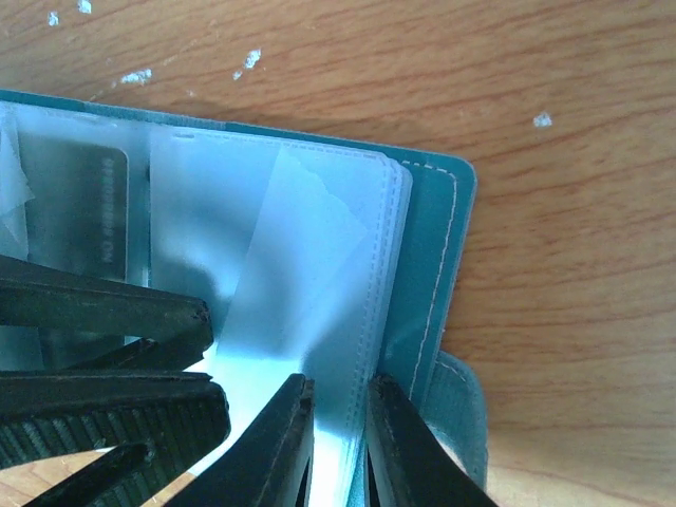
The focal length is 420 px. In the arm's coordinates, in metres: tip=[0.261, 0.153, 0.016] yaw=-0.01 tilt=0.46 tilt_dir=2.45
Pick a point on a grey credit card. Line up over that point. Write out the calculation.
Grey credit card: pixel (76, 216)
Going straight down, the gripper lands at: (344, 392)
Offset right in the image ≈ -0.075 m
Offset up in the image ≈ 0.039 m
Image right, in the arm's axes = (cos(yaw), sin(yaw)) = (cos(-0.01), sin(-0.01)) = (1.000, -0.010)
Image up, in the arm's axes = (-sin(yaw), cos(yaw)) = (0.010, 1.000)
Move = offset right × image right + offset up × image up = -0.075 × (1.000, -0.010) + 0.039 × (0.010, 1.000) = (-0.075, 0.040) m
Target = tip + move = (0.261, 0.153) + (-0.075, 0.040) = (0.186, 0.193) m
Distance to move = √((-0.075)² + 0.040²) = 0.085 m
Lined up already (within 0.02 m)? 0.085 ≥ 0.02, so no
